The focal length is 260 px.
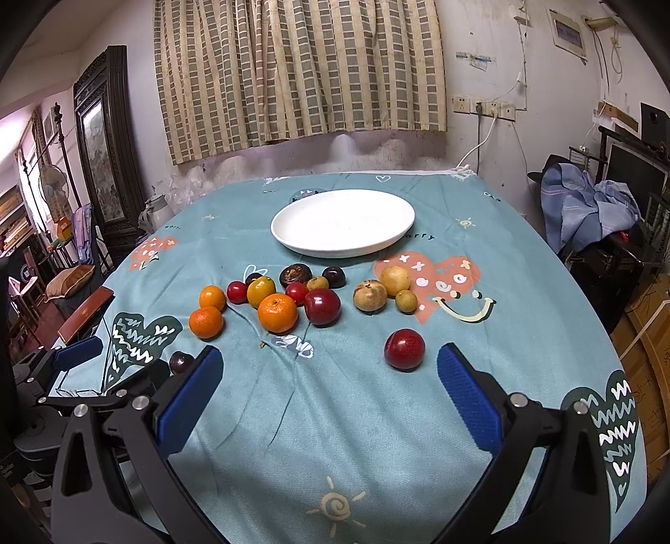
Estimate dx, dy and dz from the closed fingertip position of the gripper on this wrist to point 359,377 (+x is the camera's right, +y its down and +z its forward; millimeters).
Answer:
(26, 62, 100)

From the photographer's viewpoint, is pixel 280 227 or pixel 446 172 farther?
pixel 446 172

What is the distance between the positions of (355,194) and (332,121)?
73.2 centimetres

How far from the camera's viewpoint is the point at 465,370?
8.3cm

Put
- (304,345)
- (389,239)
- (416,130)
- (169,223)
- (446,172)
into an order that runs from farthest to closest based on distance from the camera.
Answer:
(416,130) → (446,172) → (169,223) → (389,239) → (304,345)

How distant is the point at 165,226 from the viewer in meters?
0.618

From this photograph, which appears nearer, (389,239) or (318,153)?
(389,239)

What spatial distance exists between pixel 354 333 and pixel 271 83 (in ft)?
3.640

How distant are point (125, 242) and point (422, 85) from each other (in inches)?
78.88

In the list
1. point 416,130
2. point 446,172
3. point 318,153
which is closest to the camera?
point 446,172

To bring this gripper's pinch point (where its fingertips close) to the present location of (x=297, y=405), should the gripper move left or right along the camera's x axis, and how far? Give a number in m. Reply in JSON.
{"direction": "left", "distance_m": 0.032}

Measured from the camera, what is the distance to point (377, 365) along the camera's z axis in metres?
0.238

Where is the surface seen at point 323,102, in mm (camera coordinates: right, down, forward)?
(-38, -753, 951)

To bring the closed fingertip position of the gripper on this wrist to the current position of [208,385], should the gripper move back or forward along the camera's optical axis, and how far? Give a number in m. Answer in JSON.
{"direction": "back", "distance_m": 0.039}

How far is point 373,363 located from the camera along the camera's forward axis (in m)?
0.239

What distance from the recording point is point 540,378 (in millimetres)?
178

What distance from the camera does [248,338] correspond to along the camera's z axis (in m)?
0.287

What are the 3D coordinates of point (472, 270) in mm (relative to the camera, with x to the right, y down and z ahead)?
(199, -4, 323)

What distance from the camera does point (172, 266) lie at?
431 mm

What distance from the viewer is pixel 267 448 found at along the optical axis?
0.174m

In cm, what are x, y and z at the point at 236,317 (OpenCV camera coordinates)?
(-12.4, 5.8, 31.6)

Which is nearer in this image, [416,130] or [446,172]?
[446,172]

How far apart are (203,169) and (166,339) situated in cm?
133.0

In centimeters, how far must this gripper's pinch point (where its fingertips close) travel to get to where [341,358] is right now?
13.1

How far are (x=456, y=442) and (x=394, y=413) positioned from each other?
0.062 metres

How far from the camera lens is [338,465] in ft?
0.524

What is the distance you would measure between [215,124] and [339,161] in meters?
0.703
